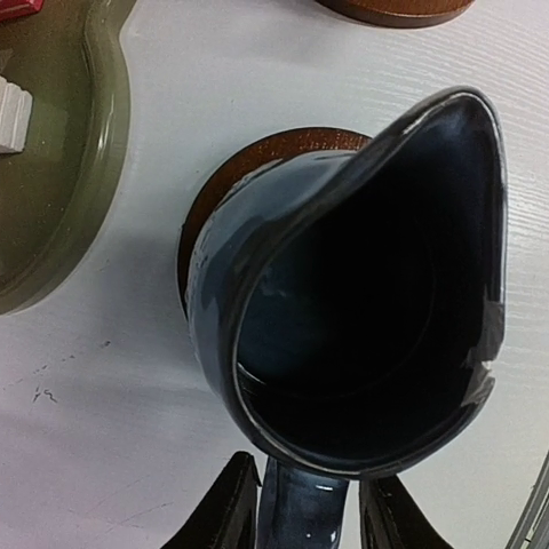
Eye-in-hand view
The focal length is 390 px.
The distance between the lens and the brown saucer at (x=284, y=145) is 14.5 cm.
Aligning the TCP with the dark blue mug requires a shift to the right.
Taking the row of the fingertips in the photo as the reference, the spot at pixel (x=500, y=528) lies below it.
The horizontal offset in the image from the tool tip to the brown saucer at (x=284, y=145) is 1.0 cm to the left.
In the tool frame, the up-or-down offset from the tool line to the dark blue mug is 2.3 cm up.
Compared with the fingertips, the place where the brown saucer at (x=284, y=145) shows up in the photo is higher.
